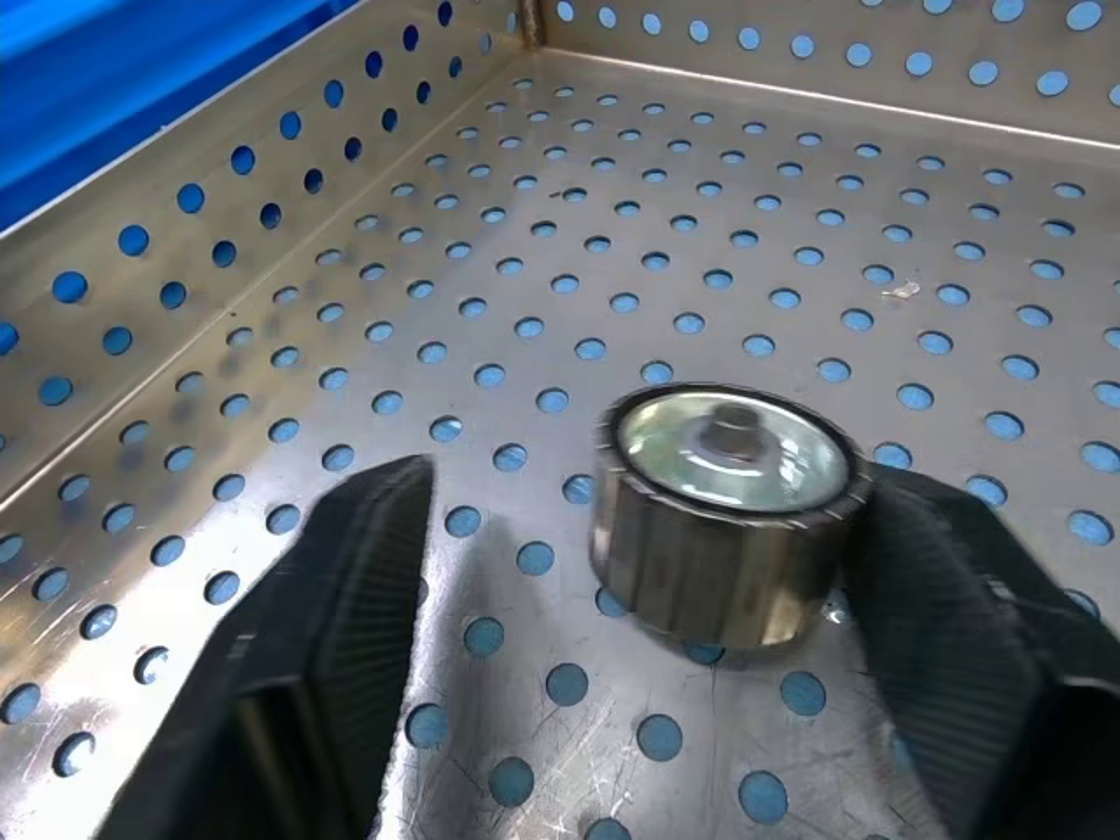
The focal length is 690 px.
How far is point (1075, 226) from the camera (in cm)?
15.7
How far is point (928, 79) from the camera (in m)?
0.184
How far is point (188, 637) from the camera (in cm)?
11.4
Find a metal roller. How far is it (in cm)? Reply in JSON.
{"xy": [732, 494], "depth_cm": 9.1}
